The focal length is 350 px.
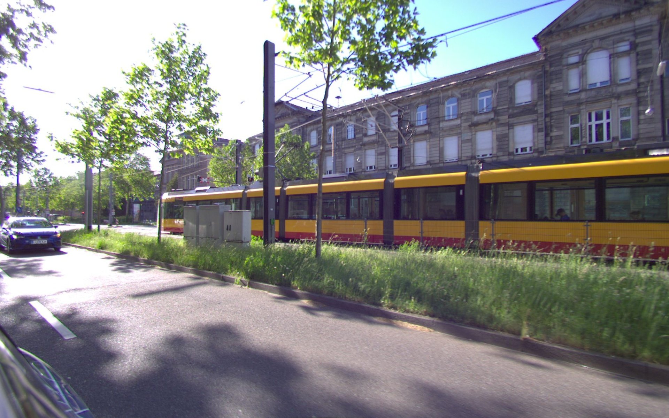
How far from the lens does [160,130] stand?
14.8 meters

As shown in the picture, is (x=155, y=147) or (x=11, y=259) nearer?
(x=11, y=259)

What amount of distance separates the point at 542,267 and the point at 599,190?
6.27 meters

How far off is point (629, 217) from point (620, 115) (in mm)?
24023

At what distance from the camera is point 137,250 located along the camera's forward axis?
1144cm

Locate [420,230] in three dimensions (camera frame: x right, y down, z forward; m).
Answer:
(3.60, 0.85, 13.69)

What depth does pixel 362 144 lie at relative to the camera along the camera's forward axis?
44.8 m

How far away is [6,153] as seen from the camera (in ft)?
116

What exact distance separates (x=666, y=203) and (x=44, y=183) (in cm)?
9559

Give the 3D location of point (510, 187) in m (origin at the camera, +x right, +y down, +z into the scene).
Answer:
(6.13, -0.67, 11.74)

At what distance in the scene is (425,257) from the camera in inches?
299

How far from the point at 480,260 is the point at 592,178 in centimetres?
863

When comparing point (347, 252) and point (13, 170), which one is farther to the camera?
point (13, 170)

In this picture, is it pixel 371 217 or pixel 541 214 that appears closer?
pixel 541 214

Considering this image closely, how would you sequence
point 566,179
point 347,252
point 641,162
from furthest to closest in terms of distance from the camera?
point 566,179 → point 641,162 → point 347,252

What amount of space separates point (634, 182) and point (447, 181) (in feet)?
17.4

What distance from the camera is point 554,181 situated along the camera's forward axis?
1283cm

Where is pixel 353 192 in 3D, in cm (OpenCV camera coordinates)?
(131, -79, 1867)

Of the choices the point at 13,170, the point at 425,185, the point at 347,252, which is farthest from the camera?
the point at 13,170

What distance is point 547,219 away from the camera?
431 inches

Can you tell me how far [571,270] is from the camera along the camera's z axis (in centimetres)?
530

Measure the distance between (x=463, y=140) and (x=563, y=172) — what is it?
2686cm

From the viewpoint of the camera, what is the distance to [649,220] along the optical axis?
9464 millimetres
